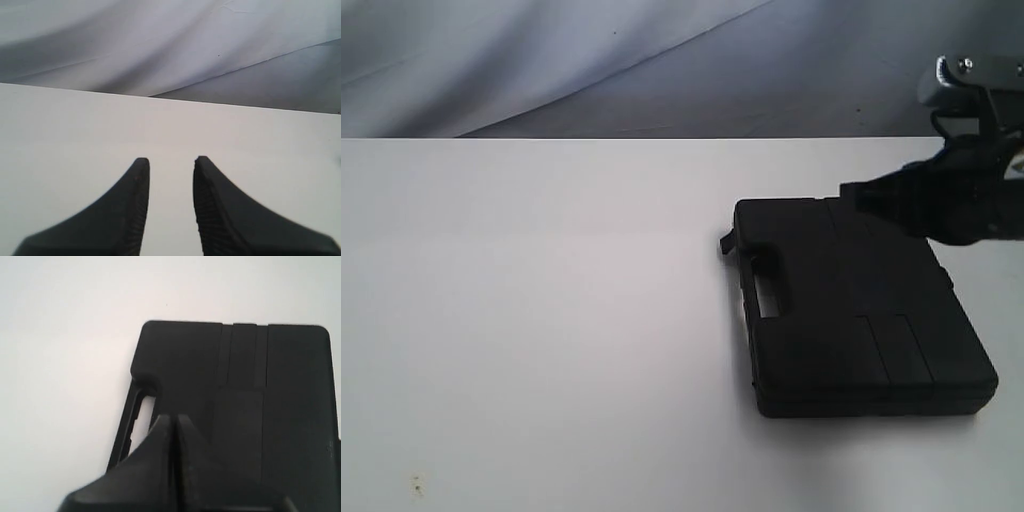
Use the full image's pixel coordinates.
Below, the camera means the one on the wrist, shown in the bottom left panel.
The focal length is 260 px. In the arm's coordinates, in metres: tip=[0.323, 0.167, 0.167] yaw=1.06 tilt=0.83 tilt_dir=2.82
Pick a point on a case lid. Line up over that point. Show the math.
Case lid: pixel (234, 378)
Going straight down, the gripper lands at: (202, 478)
Gap right in the picture: about 0.041 m
Gap up in the picture: about 0.094 m
Picture right, in the arm's axes = (cos(yaw), sin(yaw)) = (cos(1.06), sin(1.06)) = (0.489, 0.872)
Picture up, in the arm's axes = (-sin(yaw), cos(yaw)) = (-0.872, 0.489)
Move = gap right * picture right + gap up * picture up = 0.041 * (0.489, 0.872) + 0.094 * (-0.872, 0.489) = (-0.062, 0.082) m
New position = tip + move = (0.323, 0.167) + (-0.062, 0.082) = (0.261, 0.249) m
Distance to move = sqrt((-0.062)^2 + 0.082^2) = 0.103 m
Already lined up (within 0.02 m)? 0.103 >= 0.02, so no
